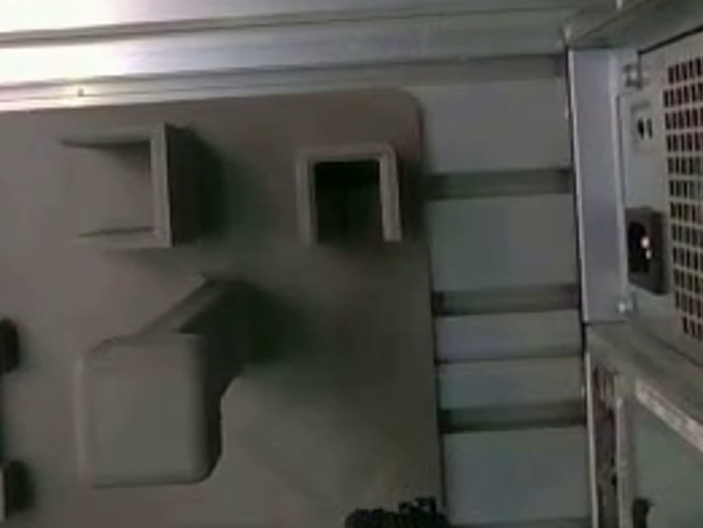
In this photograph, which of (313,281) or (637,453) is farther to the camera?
(313,281)

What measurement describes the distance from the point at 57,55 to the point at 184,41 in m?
0.045

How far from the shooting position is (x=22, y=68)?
367 mm

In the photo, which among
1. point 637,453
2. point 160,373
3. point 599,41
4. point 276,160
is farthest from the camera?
point 276,160

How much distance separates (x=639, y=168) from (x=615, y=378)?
6.6cm

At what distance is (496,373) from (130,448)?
174mm

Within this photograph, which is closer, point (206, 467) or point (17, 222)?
point (206, 467)

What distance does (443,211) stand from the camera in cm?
36.8

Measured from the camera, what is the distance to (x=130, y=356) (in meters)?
0.227

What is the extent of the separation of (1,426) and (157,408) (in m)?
0.166

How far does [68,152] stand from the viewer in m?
0.362

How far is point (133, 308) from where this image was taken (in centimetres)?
36.6

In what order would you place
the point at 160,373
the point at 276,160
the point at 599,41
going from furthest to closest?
the point at 276,160
the point at 599,41
the point at 160,373

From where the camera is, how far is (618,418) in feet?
1.032

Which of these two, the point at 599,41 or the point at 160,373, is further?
the point at 599,41

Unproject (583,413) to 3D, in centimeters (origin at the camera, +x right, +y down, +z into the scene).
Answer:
(7.9, 5.0, 37.4)

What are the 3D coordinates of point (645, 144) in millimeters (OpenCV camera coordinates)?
(90, -37, 325)

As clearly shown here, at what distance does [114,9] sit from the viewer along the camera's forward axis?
0.364 meters

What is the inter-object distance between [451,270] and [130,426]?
6.58 inches

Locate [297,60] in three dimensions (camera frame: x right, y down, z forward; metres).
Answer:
(-0.019, -0.071, 0.365)

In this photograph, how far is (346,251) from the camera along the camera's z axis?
0.364 m

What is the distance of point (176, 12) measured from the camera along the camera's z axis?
0.364 m

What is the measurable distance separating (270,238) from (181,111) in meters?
0.053
